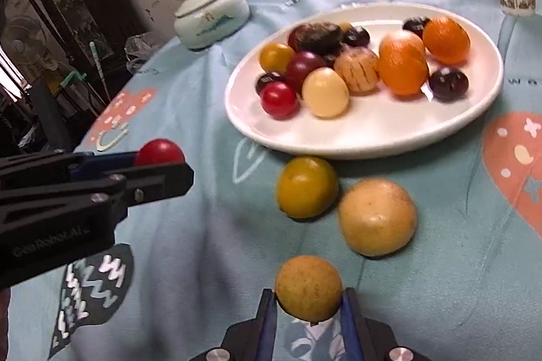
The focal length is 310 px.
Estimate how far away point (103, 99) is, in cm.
147.7
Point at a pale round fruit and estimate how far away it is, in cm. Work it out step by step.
Pixel: (377, 213)
Edges: (359, 182), (394, 251)
Size in pixels = sqrt((394 - 359)^2 + (251 - 182)^2) = 77 px
Physical size ≈ 4.3 cm
Distance from the camera = focal length * physical size / size in pixels = 310 * 4.3 / 77 = 17.3 cm
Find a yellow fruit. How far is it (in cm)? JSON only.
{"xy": [277, 55], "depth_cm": 27.6}
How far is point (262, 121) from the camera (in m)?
0.261
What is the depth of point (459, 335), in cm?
14.3
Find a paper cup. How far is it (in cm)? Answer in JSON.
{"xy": [518, 3], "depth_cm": 25.8}
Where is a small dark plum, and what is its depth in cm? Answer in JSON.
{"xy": [449, 84], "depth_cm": 20.3}
